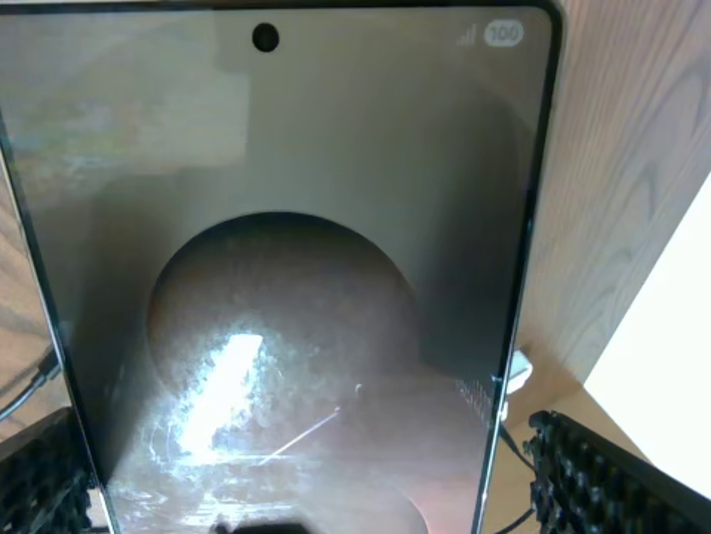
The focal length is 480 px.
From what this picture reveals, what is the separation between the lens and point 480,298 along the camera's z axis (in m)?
0.078

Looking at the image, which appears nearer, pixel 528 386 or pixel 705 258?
pixel 705 258

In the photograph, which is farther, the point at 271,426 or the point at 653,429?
the point at 653,429

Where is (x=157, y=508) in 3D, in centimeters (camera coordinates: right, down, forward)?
(-3.9, 4.7, 9.2)

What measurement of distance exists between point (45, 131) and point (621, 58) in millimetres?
336

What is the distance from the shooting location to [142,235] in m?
0.071

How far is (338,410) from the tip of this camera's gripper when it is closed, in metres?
0.014

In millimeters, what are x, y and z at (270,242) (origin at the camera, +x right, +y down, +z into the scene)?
(-13, -4, 72)

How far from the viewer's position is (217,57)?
0.062 meters

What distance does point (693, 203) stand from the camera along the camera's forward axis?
557mm

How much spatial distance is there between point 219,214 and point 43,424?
0.050 meters

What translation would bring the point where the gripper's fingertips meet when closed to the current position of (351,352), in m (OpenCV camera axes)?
(0.006, -0.020, -0.015)

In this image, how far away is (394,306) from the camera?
0.077 m

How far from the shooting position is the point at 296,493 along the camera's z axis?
92 mm

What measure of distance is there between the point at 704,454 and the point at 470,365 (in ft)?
2.956

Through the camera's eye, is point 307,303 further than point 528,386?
No

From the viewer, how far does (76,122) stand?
0.210 feet

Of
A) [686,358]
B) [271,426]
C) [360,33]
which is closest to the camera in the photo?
[360,33]

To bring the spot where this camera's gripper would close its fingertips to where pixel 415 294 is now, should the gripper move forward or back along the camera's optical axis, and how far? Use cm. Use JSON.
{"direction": "back", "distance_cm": 1.8}

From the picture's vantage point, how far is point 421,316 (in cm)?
7.8

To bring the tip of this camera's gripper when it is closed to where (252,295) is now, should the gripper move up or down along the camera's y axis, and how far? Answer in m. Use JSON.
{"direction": "up", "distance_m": 0.029}

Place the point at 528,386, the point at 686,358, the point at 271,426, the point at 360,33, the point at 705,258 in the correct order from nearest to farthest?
1. the point at 360,33
2. the point at 271,426
3. the point at 705,258
4. the point at 686,358
5. the point at 528,386

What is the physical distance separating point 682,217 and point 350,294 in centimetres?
63.1

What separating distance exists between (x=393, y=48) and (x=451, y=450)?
69 mm

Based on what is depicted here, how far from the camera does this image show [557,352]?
2.473ft

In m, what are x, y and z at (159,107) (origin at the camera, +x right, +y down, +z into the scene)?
(-0.027, -0.022, 0.064)
